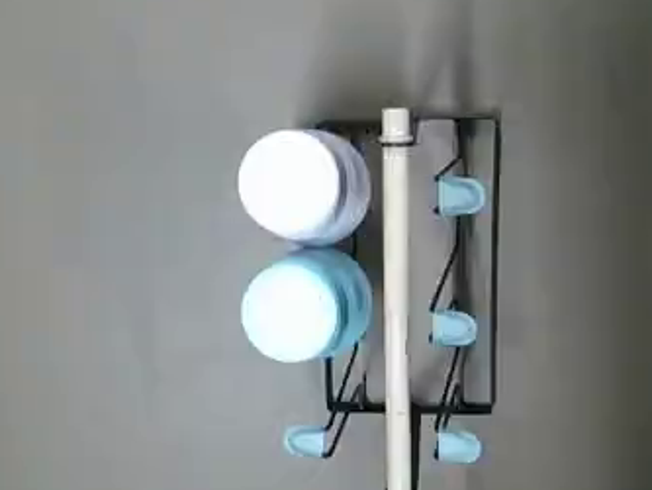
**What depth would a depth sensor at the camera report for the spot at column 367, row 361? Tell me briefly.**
I'd estimate 0.602 m.

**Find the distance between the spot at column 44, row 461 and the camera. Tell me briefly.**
Roughly 0.652 m.

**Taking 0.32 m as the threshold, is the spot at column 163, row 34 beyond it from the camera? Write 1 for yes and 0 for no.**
1

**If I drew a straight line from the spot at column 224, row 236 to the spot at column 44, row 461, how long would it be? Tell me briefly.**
Close to 0.261 m.

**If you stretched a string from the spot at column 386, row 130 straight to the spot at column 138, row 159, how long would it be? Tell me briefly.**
Best guess: 0.268 m.

